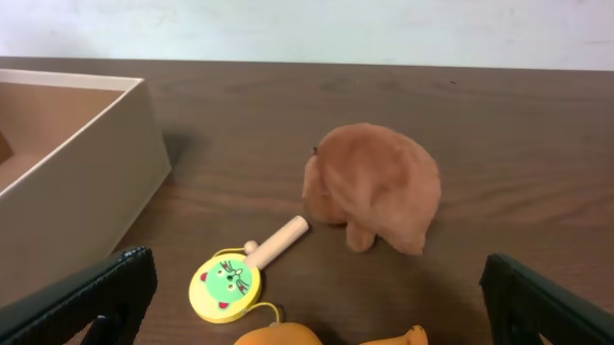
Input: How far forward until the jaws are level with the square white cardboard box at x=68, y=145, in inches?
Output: 5.3 in
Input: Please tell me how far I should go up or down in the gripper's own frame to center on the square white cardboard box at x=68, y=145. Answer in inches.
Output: Down: 0.8 in
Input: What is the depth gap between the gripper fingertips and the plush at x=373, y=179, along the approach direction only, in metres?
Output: 0.143 m
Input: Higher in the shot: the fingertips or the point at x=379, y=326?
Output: The fingertips
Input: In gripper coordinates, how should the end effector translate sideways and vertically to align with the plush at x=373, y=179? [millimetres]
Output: Right: 39 mm and down: 50 mm
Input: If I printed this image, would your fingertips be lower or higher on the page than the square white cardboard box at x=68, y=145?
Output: Lower
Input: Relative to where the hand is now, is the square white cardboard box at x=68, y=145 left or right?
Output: Left
